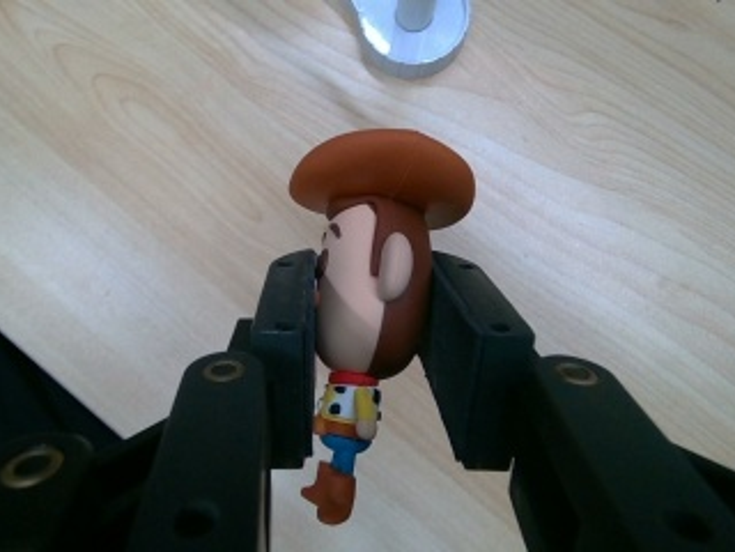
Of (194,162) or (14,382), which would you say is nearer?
(194,162)

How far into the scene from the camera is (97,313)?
257 millimetres

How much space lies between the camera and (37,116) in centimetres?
26.5

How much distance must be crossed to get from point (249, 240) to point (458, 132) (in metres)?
0.127

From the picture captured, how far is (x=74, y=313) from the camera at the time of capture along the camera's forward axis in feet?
0.840

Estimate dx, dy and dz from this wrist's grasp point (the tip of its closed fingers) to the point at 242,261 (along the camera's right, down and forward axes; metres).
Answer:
(-0.067, -0.014, 0.150)

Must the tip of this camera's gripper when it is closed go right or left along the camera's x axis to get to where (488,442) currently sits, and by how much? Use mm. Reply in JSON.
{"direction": "right", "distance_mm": 19}

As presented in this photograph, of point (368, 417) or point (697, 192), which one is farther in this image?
point (697, 192)

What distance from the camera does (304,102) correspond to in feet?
0.893

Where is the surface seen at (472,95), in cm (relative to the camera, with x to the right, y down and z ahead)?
(5.7, -9.9, 27.7)

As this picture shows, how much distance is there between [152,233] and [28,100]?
0.349 feet

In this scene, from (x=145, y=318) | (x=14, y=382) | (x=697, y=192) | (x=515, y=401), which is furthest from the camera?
(x=14, y=382)

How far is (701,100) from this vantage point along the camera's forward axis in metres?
0.283

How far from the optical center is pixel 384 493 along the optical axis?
0.841ft

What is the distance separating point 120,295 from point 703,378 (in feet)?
1.014

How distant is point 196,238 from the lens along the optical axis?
0.263m

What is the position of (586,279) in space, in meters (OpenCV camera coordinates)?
(0.115, 0.002, 0.271)

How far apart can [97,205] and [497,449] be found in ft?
0.835

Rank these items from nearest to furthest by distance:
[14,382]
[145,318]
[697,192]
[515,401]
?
[515,401] → [145,318] → [697,192] → [14,382]

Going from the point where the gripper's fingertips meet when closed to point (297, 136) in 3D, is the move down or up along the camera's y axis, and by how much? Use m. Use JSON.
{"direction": "up", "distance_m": 0.082}

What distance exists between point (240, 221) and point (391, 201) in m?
0.182

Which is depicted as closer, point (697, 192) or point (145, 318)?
point (145, 318)

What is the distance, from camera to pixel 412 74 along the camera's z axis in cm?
27.1

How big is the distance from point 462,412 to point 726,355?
0.256 m

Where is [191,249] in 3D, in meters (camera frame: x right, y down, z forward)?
(-0.095, -0.014, 0.262)

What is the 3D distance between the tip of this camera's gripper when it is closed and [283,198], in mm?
168

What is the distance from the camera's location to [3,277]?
256 millimetres
